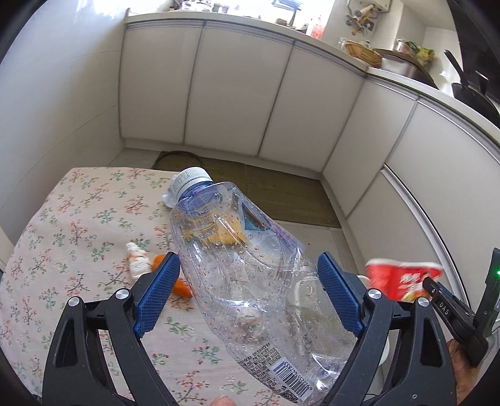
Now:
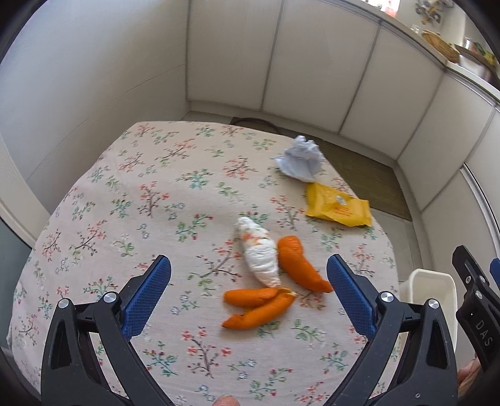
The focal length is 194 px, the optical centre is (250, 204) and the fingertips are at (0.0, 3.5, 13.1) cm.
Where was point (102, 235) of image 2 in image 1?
[48, 259]
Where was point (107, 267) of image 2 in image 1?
[52, 281]
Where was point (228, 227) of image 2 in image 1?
[123, 250]
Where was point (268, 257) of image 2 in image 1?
[142, 269]
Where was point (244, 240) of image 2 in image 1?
[129, 258]
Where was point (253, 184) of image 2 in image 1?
[144, 217]
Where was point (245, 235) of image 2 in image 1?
[129, 255]
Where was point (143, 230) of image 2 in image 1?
[72, 255]
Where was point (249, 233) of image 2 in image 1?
[131, 253]
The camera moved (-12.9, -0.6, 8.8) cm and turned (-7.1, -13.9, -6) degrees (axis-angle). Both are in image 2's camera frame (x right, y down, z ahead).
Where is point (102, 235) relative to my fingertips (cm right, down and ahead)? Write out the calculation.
Same point in image 1: (48, 259)
Lens distortion: too large to triangulate
Estimated depth ≈ 21.3 cm
Right of the camera ≈ -21.0 cm
Down from the camera ≈ 4.5 cm
Offset = (right, down, depth) − fingertips = (-21.0, 4.5, 21.3) − (0.0, 3.5, 13.1) = (-21.0, 1.0, 8.2) cm
Would the fingertips close on that exact spot? no
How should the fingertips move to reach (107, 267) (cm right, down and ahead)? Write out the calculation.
Same point in image 1: (52, 281)
Lens distortion: too large to triangulate
Estimated depth ≈ 19.0 cm
Right of the camera ≈ -18.5 cm
Down from the camera ≈ 8.1 cm
Offset = (right, down, depth) − fingertips = (-18.5, 8.1, 19.0) − (0.0, 3.5, 13.1) = (-18.5, 4.6, 5.9) cm
Would the fingertips close on that exact spot? no
